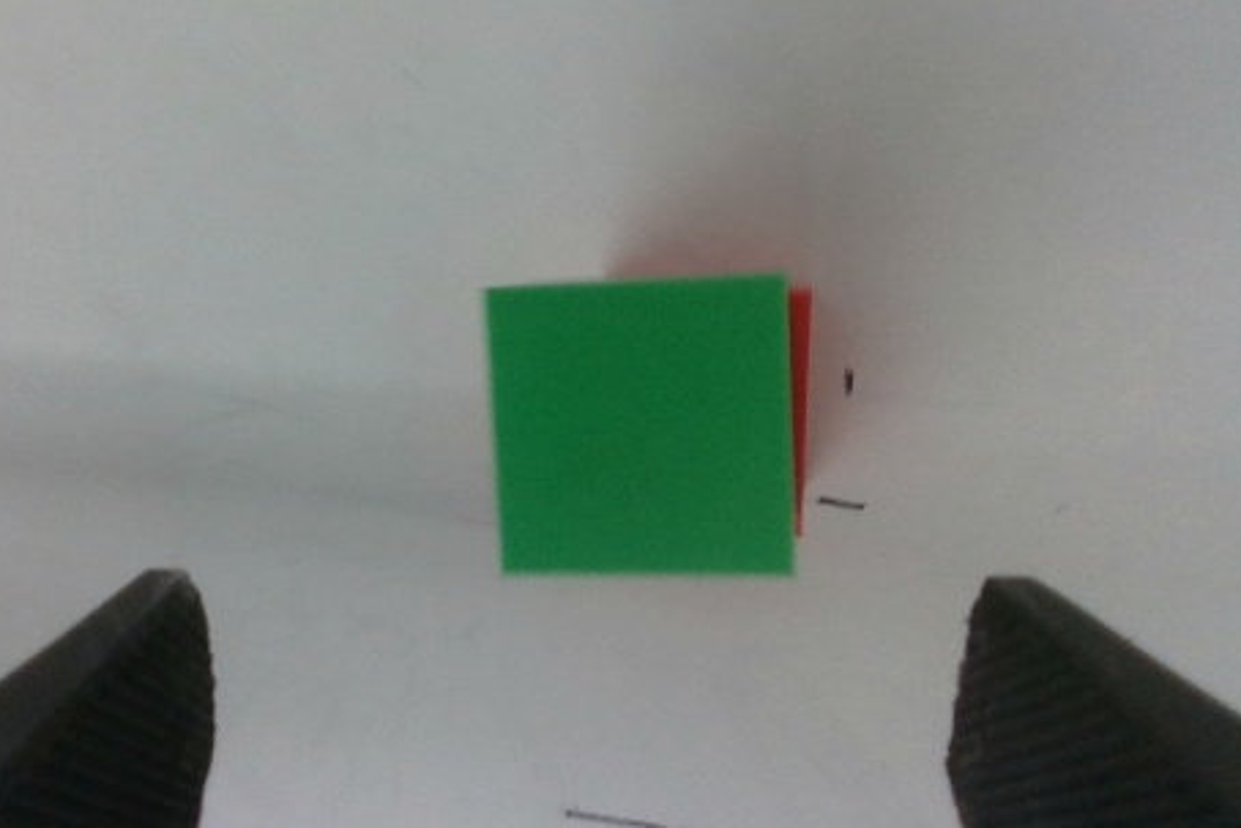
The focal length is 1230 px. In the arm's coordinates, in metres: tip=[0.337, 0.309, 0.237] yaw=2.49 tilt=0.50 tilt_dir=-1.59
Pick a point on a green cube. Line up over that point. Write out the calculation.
Green cube: pixel (643, 430)
Going straight down, the gripper lands at: (734, 538)
Error right in the image ≈ -0.015 m
Error up in the image ≈ 0.018 m
Image right, in the arm's axes = (cos(yaw), sin(yaw)) = (cos(2.49), sin(2.49)) = (-0.795, 0.606)
Image up, in the arm's axes = (-sin(yaw), cos(yaw)) = (-0.606, -0.795)
Move = error right × image right + error up × image up = -0.015 × (-0.795, 0.606) + 0.018 × (-0.606, -0.795) = (0.001, -0.023) m
Goal = tip + move = (0.337, 0.309) + (0.001, -0.023) = (0.338, 0.286) m
Length of the move = √(0.001² + (-0.023)²) = 0.023 m
Lined up before the move (within 0.02 m)? 0.023 ≥ 0.02, so no
